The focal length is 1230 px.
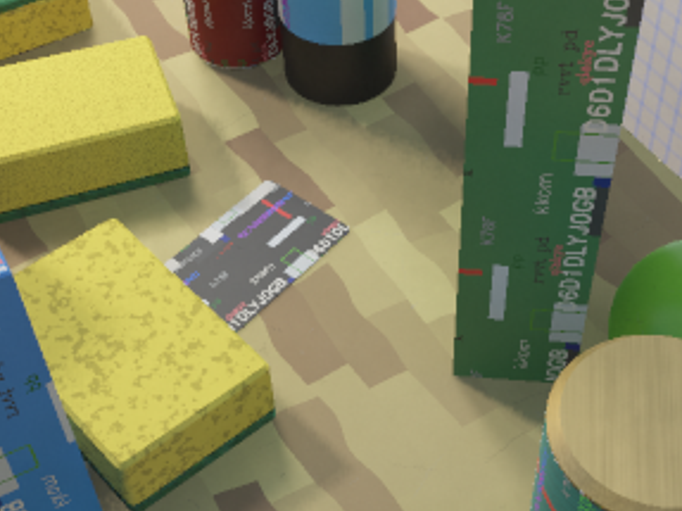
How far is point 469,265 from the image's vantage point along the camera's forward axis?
0.48m

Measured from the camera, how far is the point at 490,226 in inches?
18.16

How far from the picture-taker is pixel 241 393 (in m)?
0.49

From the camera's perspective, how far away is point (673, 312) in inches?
18.58

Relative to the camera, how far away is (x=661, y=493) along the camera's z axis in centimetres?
36.7

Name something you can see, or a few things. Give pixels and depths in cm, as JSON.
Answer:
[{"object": "can", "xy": [642, 493], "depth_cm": 36.7}, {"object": "card", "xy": [255, 253], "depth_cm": 58.6}]

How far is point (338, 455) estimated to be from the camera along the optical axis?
0.51m

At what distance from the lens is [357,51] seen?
62.9 centimetres

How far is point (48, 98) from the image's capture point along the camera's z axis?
23.81 inches
